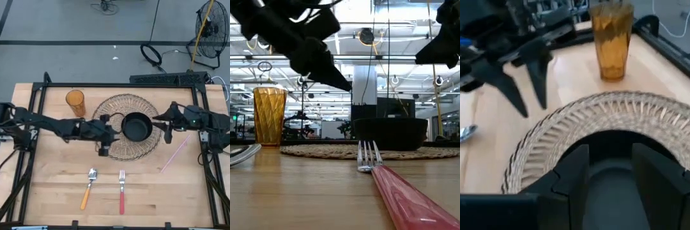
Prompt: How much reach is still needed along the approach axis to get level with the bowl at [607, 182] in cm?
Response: 15.6 cm

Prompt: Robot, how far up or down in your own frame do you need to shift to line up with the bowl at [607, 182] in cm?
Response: Down 14.1 cm

